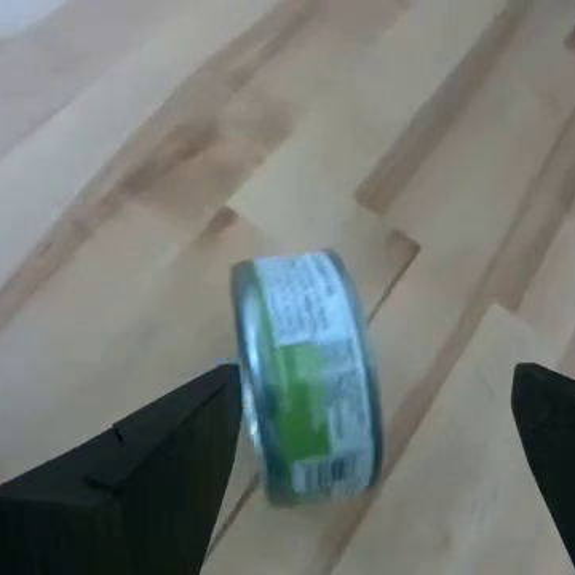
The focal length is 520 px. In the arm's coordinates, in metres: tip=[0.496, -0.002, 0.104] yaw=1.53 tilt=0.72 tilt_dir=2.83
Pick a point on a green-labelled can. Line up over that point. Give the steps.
Green-labelled can: pixel (304, 372)
Spot straight below the gripper: (342, 404)
Error right in the image ≈ -0.010 m
Error up in the image ≈ 0.009 m
Image right, in the arm's axes = (cos(yaw), sin(yaw)) = (cos(1.53), sin(1.53)) = (0.041, 0.999)
Image up, in the arm's axes = (-sin(yaw), cos(yaw)) = (-0.999, 0.041)
Move = error right × image right + error up × image up = -0.010 × (0.041, 0.999) + 0.009 × (-0.999, 0.041) = (-0.009, -0.010) m
Target = tip + move = (0.496, -0.002) + (-0.009, -0.010) = (0.487, -0.012) m
Length of the move = √((-0.009)² + (-0.010)²) = 0.013 m
Lined up before the move (within 0.02 m)? 0.013 < 0.02, so yes
